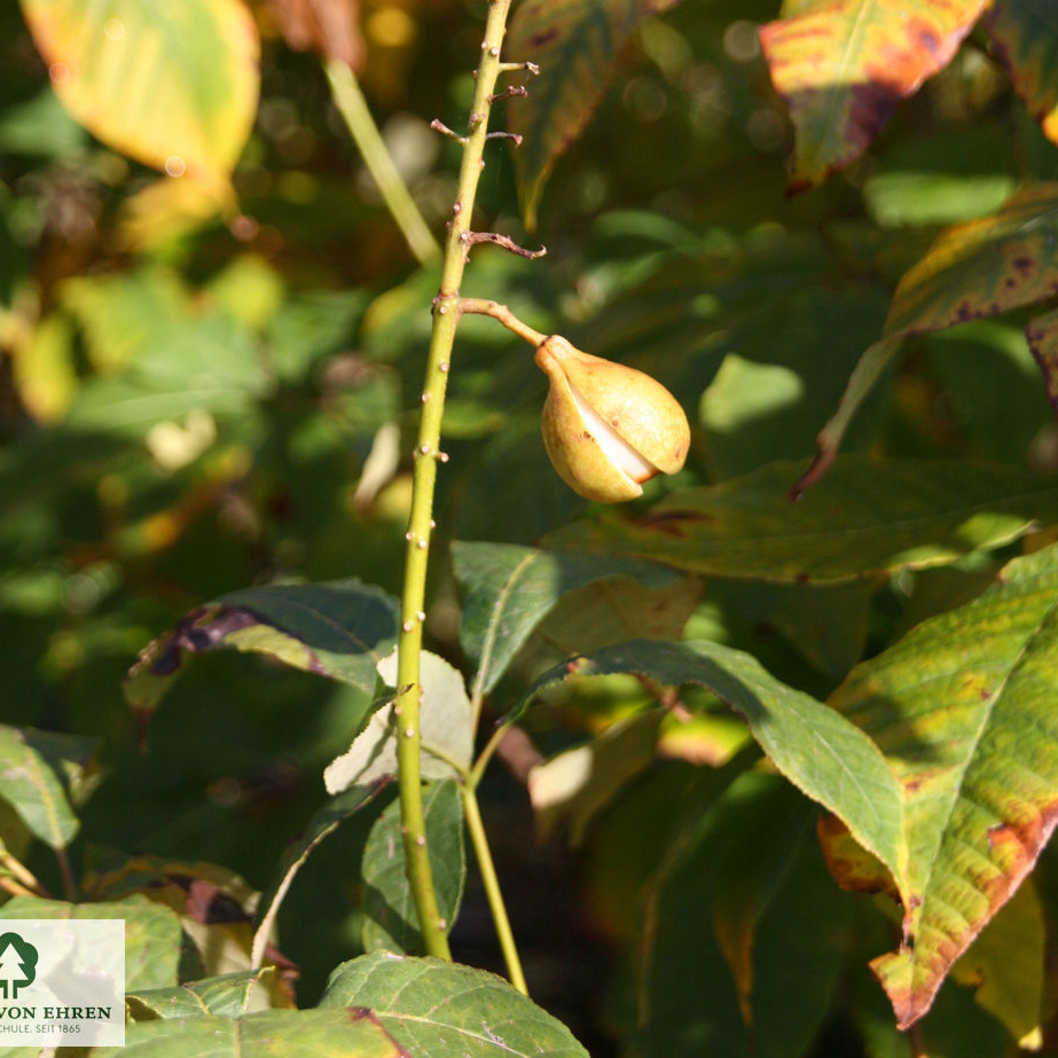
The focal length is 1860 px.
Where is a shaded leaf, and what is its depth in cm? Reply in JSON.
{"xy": [775, 728], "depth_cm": 44.0}
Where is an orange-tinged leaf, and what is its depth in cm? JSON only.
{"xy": [620, 0], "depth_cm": 56.3}
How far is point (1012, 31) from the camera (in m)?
0.543
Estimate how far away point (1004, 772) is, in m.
0.444
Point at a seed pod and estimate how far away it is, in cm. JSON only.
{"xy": [608, 423], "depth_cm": 39.7}
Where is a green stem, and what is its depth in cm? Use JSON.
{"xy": [432, 456], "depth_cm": 39.0}
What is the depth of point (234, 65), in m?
0.708
